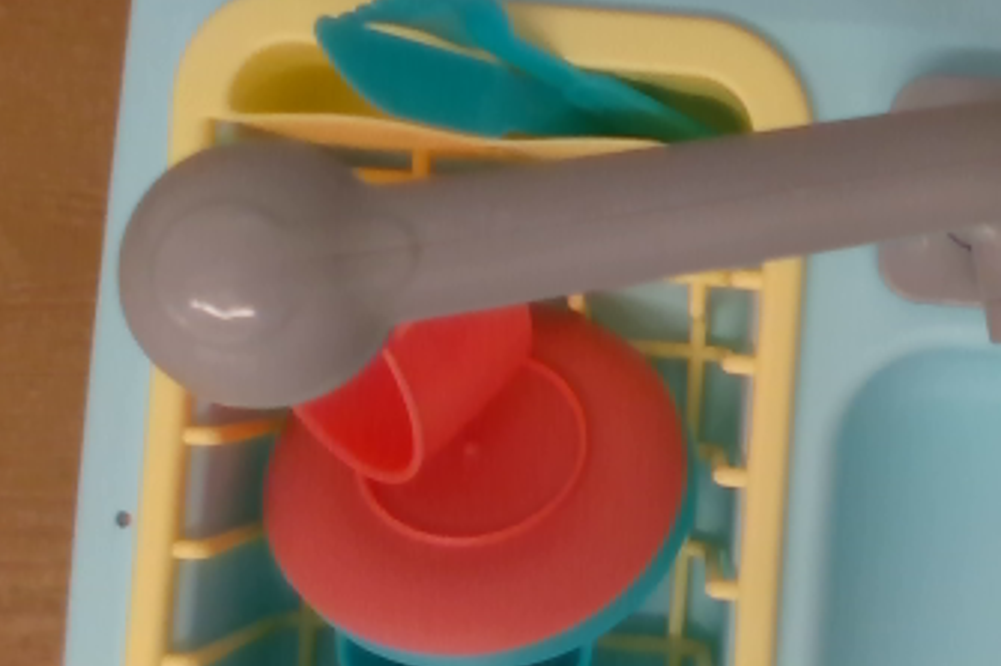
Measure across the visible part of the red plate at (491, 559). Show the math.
Actual span ≈ 9.4 cm
Edges: (299, 593), (677, 422)
Apparent span = √((677 - 299)² + (593 - 422)²) = 415 px
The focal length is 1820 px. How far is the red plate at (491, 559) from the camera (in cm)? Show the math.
Depth = focal length · actual span / apparent span = 1820 · 9.4 / 415 = 41.2 cm
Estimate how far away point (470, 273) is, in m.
0.225
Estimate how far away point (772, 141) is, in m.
0.243
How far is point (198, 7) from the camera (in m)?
0.422
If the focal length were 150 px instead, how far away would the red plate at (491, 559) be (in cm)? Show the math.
Depth = focal length · actual span / apparent span = 150 · 9.4 / 415 = 3.4 cm
